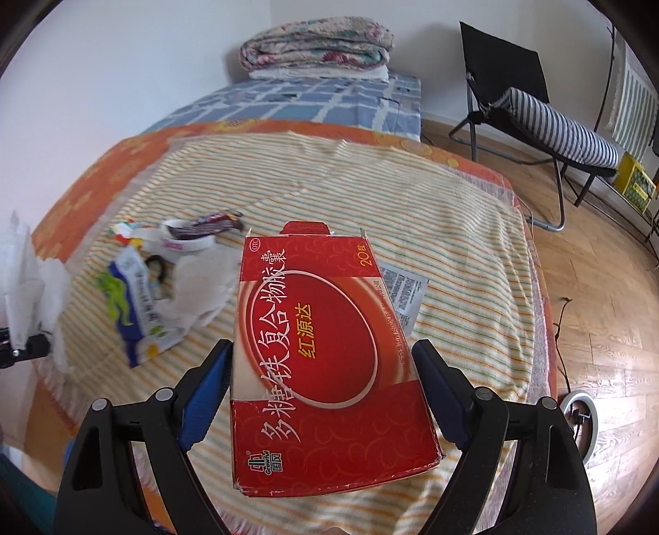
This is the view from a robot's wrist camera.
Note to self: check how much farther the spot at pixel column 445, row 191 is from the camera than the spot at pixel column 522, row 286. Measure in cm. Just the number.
8.1
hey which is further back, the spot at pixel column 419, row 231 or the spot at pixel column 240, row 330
spot at pixel column 419, row 231
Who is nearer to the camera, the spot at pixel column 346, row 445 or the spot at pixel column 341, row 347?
spot at pixel column 346, row 445
